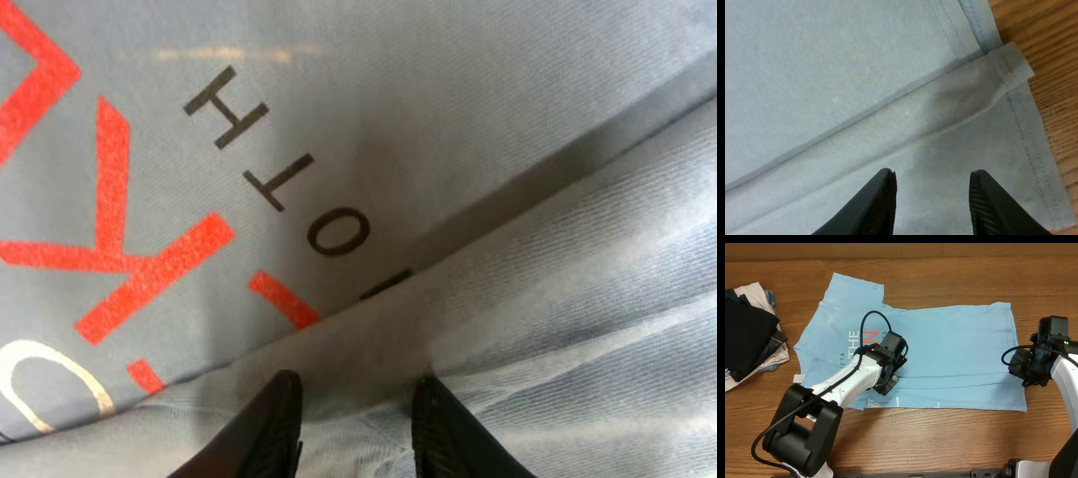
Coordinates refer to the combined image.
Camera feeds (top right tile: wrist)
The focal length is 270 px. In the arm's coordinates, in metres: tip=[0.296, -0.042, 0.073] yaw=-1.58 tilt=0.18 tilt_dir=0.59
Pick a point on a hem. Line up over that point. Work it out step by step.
Hem: pixel (1013, 69)
Going straight down, the gripper lands at: (945, 104)
Gap right in the image ≈ 0.040 m
Gap up in the image ≈ 0.025 m
Image right, in the arm's axes = (cos(yaw), sin(yaw)) = (cos(-1.58), sin(-1.58)) = (-0.009, -1.000)
Image up, in the arm's axes = (-sin(yaw), cos(yaw)) = (1.000, -0.009)
Move = gap right * image right + gap up * image up = 0.040 * (-0.009, -1.000) + 0.025 * (1.000, -0.009) = (0.025, -0.040) m
Target = tip + move = (0.296, -0.042) + (0.025, -0.040) = (0.321, -0.082) m
Distance to move = sqrt(0.025^2 + (-0.040)^2) = 0.047 m
Lined up to begin with (within 0.02 m)? 0.047 >= 0.02, so no
